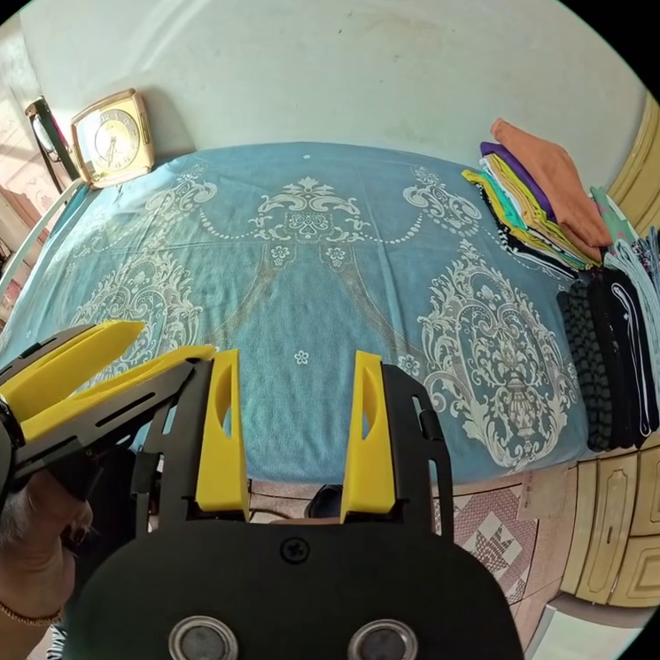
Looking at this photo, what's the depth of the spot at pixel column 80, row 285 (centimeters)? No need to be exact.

52 cm

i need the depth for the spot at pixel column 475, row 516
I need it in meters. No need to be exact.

0.84 m

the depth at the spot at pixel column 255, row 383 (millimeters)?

430 mm

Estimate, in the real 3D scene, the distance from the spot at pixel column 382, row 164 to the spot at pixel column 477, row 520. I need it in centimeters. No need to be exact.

156 cm

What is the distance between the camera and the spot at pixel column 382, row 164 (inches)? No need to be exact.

34 in

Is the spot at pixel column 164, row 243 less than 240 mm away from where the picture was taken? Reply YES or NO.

NO

